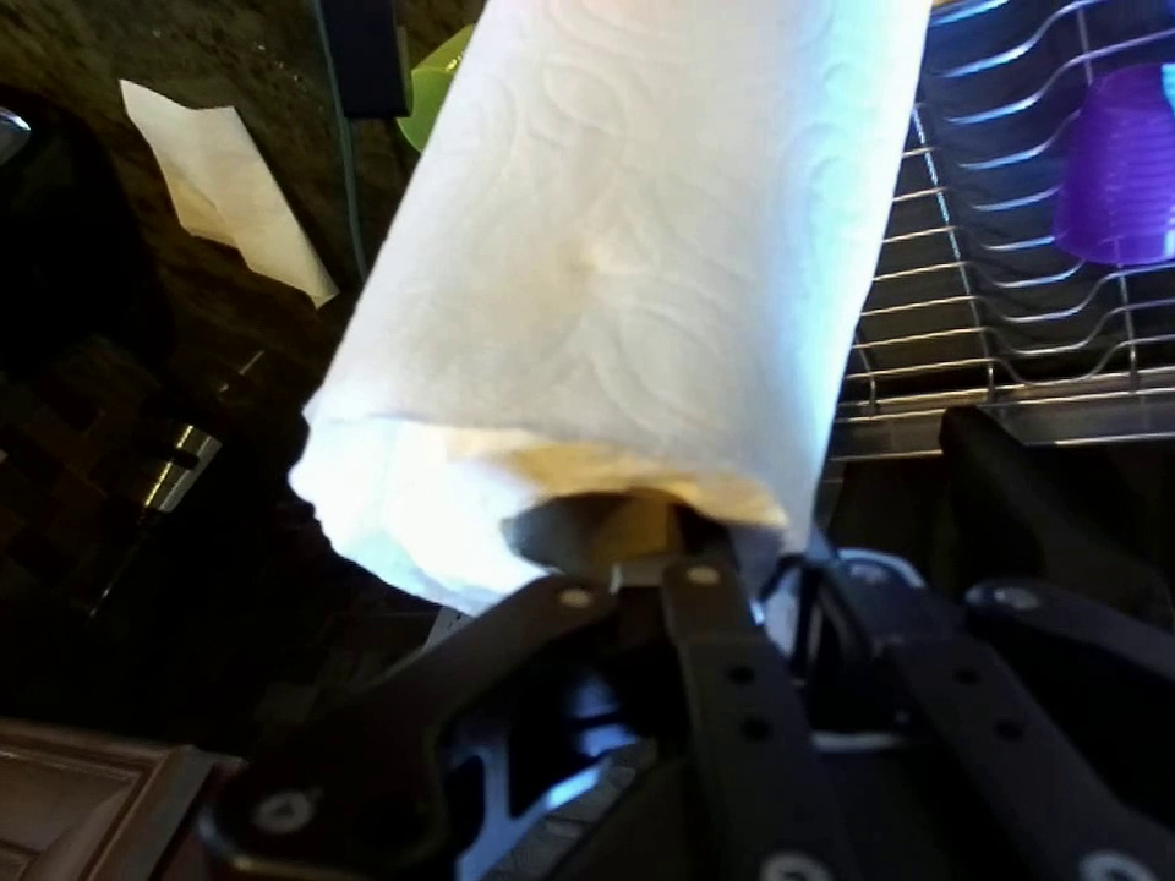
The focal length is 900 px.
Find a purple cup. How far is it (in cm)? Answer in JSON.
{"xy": [1132, 215], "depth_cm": 46.4}
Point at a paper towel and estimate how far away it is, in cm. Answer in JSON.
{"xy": [600, 332], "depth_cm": 14.4}
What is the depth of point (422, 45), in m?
0.634
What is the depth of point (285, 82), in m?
0.713
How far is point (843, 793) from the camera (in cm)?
8.8
